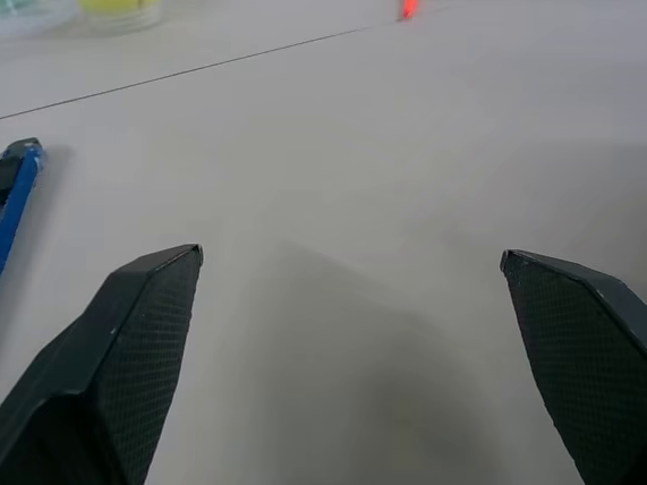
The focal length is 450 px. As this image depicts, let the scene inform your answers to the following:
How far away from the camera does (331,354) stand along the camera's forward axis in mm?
105

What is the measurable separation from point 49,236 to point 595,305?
15.4 cm

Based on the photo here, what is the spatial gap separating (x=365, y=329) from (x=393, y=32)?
0.21 metres

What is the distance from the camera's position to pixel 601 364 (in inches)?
2.65

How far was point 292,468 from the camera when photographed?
0.275 ft

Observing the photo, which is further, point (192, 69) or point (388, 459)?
point (192, 69)

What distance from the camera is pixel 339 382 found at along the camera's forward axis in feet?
0.33

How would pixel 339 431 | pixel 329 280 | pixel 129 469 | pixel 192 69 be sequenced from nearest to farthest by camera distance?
pixel 129 469, pixel 339 431, pixel 329 280, pixel 192 69

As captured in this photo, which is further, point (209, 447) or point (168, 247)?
point (168, 247)

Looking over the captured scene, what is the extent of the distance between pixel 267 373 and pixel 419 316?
3.9cm

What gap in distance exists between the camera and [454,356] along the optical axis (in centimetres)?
9.8

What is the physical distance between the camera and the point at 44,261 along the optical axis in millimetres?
138

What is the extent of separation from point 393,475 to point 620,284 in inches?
1.98

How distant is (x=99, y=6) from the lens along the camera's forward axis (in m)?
0.29

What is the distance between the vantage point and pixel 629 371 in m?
0.06

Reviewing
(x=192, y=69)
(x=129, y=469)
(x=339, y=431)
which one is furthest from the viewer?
(x=192, y=69)

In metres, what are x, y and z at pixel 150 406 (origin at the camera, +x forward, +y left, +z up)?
(0.071, 0.028, -0.026)

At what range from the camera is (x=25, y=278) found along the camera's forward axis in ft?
0.44

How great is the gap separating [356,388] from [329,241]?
4.9 cm

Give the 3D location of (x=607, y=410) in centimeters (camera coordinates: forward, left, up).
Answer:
(6.6, -4.2, -2.5)

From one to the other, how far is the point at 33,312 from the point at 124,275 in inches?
2.79

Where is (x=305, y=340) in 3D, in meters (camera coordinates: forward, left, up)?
(0.108, 0.004, -0.024)

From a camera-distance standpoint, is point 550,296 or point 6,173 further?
point 6,173
